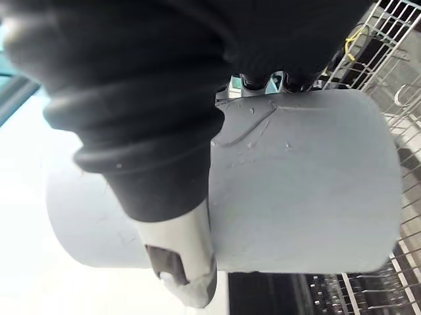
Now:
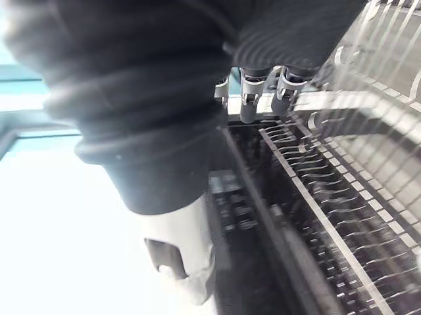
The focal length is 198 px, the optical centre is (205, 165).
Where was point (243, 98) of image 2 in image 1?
moved
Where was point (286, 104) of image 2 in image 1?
moved
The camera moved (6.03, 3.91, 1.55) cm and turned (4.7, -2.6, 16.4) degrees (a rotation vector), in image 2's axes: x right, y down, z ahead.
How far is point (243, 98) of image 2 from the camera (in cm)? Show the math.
Same point in image 1: it moved, so can't triangulate
Depth ≈ 18.8 cm
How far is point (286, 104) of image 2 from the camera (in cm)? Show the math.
Same point in image 1: it moved, so can't triangulate
Depth ≈ 17.8 cm
